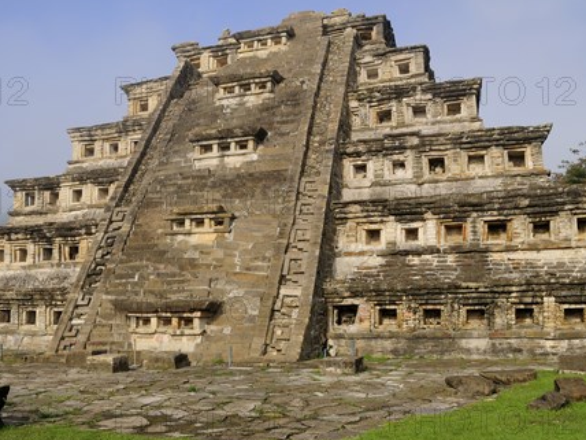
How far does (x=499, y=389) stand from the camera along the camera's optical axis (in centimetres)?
1004

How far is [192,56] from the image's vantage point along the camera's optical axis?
28381 mm

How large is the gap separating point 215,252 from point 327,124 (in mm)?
6452

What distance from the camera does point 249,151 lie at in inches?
785

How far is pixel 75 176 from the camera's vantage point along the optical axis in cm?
2329

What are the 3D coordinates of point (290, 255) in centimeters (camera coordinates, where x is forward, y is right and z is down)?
(1608, -6, 93)

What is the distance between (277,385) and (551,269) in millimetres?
9008

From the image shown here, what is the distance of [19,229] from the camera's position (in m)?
21.4

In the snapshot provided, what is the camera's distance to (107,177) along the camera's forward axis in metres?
22.7

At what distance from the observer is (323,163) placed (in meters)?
18.7

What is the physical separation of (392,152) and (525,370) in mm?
9758

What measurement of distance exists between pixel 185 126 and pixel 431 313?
38.0 feet

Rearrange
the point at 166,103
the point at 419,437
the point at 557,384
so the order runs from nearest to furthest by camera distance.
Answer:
1. the point at 419,437
2. the point at 557,384
3. the point at 166,103

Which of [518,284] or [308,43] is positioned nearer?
[518,284]

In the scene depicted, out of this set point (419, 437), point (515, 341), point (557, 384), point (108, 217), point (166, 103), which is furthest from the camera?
point (166, 103)

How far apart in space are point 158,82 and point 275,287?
15.8 metres

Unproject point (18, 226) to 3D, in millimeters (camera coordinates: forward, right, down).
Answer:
(22033, -10146, 244)

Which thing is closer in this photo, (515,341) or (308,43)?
(515,341)

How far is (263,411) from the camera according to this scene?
27.2ft

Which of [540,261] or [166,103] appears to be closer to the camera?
[540,261]

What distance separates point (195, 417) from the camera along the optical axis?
26.1ft

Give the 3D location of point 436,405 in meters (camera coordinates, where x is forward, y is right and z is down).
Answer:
(8.86, 2.03, 2.64)

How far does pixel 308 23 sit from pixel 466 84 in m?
9.56
